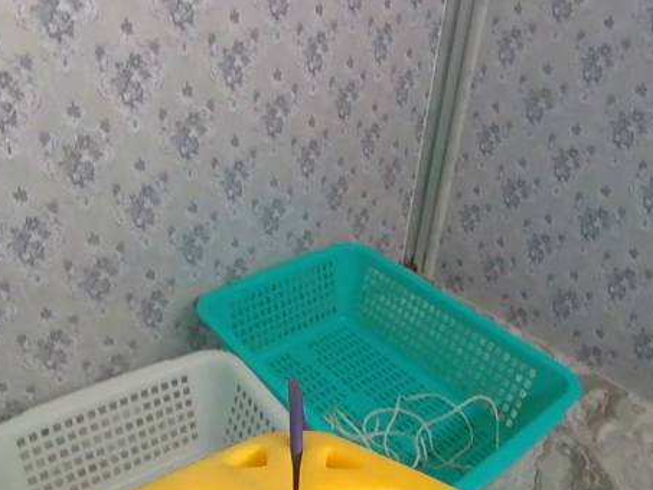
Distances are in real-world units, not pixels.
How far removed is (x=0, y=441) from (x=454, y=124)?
2.320ft

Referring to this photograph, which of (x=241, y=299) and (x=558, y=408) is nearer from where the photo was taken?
(x=558, y=408)

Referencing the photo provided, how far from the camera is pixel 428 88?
2.741 feet

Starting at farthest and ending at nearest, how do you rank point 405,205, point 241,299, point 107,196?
point 405,205 → point 241,299 → point 107,196

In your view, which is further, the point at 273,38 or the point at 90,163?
the point at 273,38

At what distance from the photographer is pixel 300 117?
2.224ft

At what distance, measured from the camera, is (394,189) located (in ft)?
2.88

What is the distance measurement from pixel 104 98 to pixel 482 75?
536mm

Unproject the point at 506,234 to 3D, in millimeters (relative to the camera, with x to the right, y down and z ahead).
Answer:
(269, -16, 867)

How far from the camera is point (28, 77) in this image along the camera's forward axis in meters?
0.44

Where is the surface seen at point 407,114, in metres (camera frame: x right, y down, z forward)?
(0.115, -0.187, 0.824)

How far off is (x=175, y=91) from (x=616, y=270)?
600 mm

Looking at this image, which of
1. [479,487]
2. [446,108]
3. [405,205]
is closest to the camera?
[479,487]

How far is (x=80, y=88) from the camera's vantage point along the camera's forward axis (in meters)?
0.48

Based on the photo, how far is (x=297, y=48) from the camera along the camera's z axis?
2.071ft

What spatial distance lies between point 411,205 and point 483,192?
116 millimetres

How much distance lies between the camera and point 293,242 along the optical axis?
761 millimetres

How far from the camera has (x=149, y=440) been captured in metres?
0.55

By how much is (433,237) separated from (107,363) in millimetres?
561

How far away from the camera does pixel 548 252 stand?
32.58 inches

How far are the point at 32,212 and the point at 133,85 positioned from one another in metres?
0.15

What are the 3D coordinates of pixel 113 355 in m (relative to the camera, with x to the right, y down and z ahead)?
(-0.241, 0.124, 0.621)
